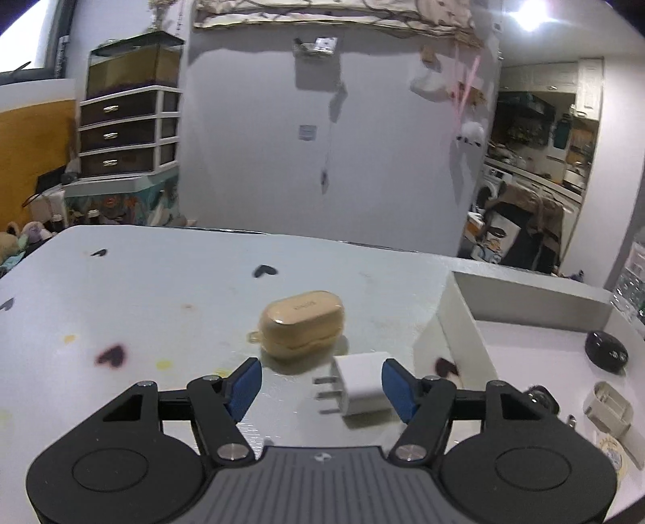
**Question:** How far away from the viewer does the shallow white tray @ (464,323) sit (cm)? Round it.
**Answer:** Around 23 cm.

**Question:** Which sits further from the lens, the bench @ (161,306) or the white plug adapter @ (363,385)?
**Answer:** The bench, I'd say.

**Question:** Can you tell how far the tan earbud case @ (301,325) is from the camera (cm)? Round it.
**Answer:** Approximately 22 cm.

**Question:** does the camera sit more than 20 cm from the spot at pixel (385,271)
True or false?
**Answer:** true

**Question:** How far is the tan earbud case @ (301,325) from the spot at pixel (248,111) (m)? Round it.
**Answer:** About 0.92 m apart.

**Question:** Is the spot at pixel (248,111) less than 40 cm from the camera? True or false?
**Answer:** false

